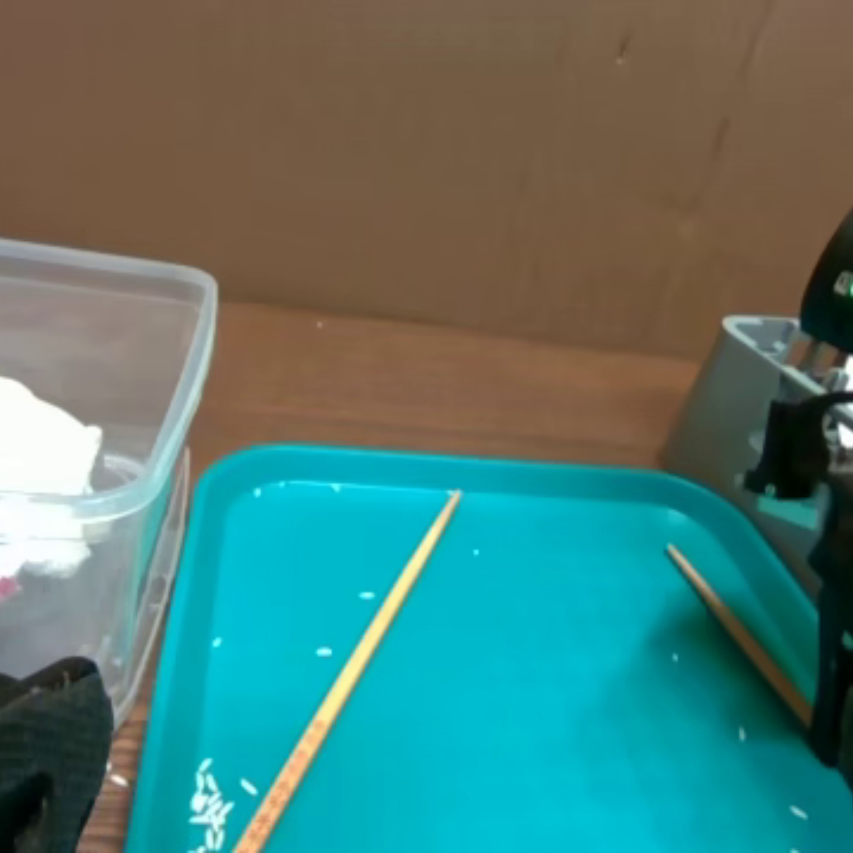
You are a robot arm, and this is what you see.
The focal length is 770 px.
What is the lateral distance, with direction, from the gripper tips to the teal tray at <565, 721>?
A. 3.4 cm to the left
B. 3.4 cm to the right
B
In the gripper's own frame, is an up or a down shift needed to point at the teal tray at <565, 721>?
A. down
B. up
A
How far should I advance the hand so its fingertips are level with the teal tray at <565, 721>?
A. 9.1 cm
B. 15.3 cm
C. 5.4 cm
B
